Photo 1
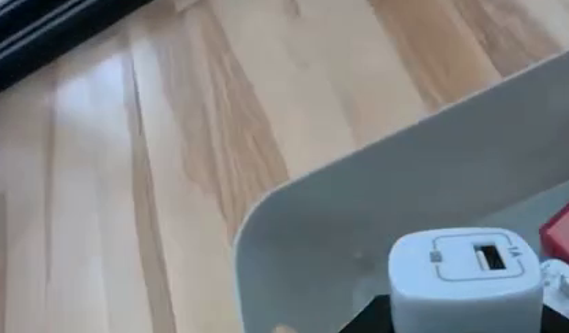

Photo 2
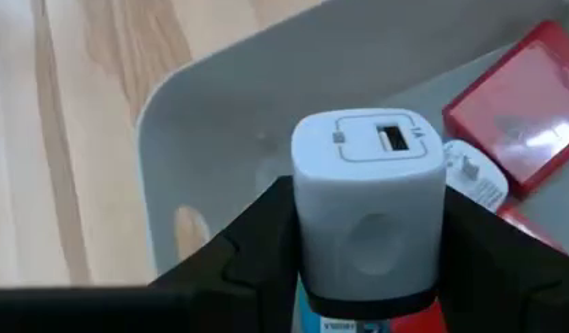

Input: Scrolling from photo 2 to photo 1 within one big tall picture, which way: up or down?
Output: Up.
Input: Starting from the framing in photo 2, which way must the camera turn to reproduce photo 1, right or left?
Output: Left.
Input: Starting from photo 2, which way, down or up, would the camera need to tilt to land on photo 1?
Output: Up.
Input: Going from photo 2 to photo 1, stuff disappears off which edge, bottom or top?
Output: Bottom.
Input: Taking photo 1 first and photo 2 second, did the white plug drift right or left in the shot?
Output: Left.
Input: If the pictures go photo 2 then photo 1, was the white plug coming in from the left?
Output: Yes.
